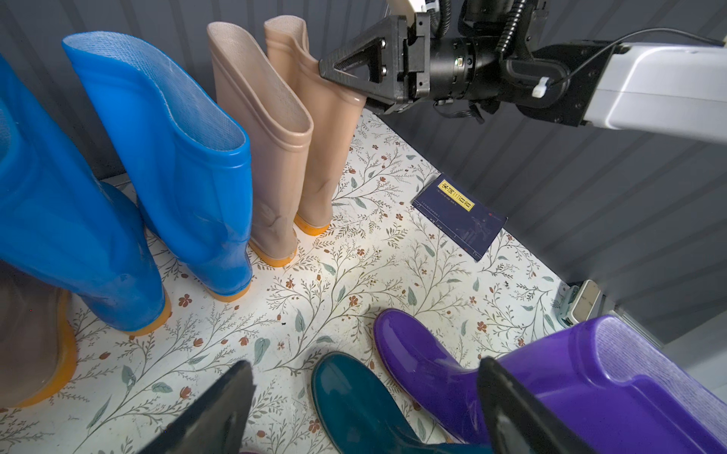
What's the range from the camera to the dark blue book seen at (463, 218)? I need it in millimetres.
about 578 mm

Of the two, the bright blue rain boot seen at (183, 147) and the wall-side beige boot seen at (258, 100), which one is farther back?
the wall-side beige boot

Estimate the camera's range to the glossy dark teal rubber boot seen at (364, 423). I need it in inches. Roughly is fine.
about 11 in

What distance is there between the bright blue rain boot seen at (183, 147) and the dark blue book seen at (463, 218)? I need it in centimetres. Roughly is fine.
about 54 cm

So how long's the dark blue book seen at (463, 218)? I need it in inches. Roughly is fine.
about 7 in

